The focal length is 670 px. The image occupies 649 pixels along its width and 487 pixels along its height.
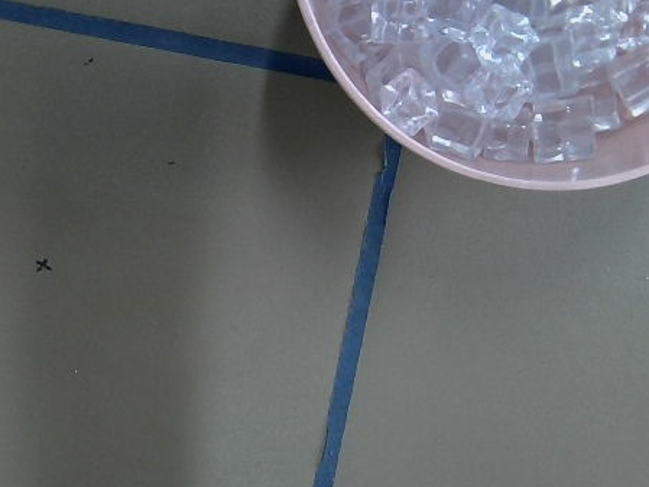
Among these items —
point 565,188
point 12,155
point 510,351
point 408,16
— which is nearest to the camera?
point 565,188

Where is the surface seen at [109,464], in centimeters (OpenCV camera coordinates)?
(-11.7, 12.0, 35.4)

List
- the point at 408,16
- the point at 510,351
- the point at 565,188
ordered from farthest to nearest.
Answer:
the point at 510,351
the point at 408,16
the point at 565,188

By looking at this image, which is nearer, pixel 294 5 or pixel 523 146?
pixel 523 146

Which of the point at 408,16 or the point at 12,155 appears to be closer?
the point at 408,16

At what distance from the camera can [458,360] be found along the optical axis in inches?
14.31

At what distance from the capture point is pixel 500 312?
1.192ft

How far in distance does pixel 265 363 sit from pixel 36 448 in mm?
133

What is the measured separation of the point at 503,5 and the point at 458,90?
0.04 metres

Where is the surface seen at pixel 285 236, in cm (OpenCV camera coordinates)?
(-2.1, -0.4, 35.2)

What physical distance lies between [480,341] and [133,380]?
0.19m

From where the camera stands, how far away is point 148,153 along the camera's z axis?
0.34 m

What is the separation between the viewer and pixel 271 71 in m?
0.35

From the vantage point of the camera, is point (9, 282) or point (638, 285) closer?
point (9, 282)

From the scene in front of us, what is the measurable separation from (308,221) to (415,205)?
0.186 feet

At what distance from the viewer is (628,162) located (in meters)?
0.28

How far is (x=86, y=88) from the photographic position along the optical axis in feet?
1.12

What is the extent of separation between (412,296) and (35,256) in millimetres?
201

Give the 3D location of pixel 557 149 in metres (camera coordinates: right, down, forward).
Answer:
(0.101, -0.041, 0.301)

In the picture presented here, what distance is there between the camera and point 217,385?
355 mm

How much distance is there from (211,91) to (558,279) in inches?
8.18

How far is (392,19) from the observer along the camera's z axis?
28.9 centimetres

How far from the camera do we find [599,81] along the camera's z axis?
0.30 metres
